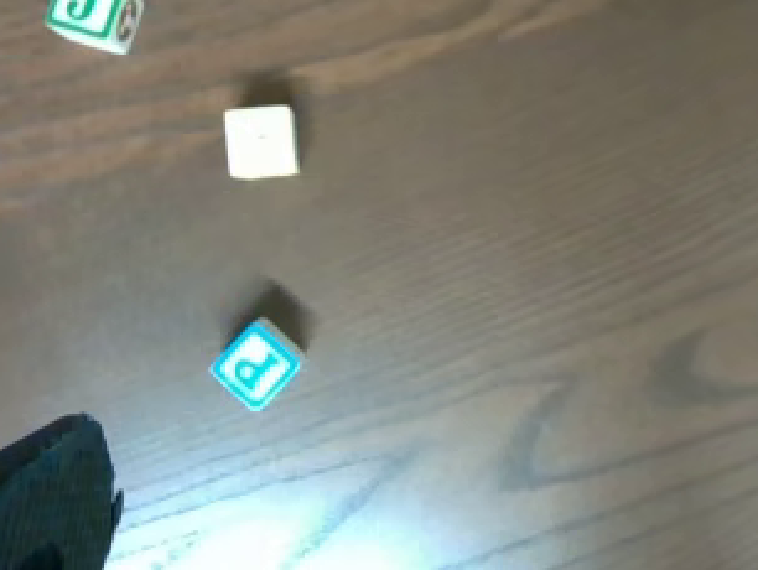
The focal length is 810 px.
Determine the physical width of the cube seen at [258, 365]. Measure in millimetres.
34 mm

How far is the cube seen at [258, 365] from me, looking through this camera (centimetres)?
36.9 cm

